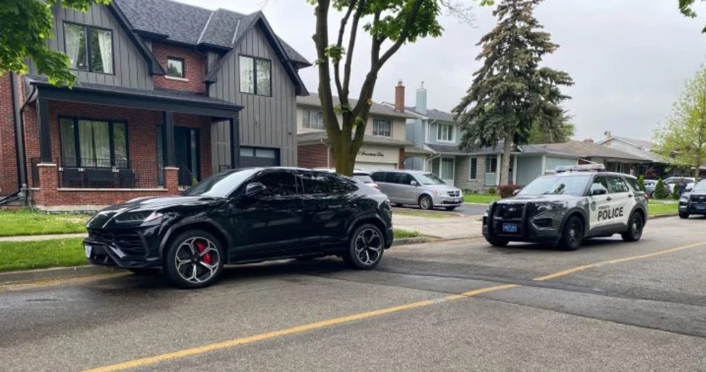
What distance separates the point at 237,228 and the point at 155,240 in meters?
1.09

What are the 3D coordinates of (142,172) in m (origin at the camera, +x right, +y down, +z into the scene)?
(-7.98, -0.53, 18.36)

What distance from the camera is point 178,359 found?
391 centimetres

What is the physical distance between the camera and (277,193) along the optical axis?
7.34 m

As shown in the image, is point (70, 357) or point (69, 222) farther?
point (69, 222)

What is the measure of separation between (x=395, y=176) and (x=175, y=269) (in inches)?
655

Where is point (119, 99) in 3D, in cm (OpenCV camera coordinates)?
(-784, -292, 1623)

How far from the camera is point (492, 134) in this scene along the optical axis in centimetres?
3266

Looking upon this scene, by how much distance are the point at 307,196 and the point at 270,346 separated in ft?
11.7

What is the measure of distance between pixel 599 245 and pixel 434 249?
3880mm

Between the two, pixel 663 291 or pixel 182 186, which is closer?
pixel 663 291

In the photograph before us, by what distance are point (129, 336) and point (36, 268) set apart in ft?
12.4

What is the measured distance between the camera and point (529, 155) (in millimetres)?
39125

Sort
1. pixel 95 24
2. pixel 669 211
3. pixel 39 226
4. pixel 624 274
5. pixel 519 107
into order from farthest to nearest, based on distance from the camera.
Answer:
pixel 519 107
pixel 669 211
pixel 95 24
pixel 39 226
pixel 624 274

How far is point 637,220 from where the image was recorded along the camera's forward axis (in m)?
12.0

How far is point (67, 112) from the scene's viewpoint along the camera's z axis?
56.3ft

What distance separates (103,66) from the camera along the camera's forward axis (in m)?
17.8

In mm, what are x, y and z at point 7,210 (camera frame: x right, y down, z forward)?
(-10773, 776, 15094)

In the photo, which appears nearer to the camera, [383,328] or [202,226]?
[383,328]

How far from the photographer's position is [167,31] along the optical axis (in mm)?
19891

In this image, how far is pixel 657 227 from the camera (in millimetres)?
16250

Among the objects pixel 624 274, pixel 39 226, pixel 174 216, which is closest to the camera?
pixel 174 216

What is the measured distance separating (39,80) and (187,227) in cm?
1207
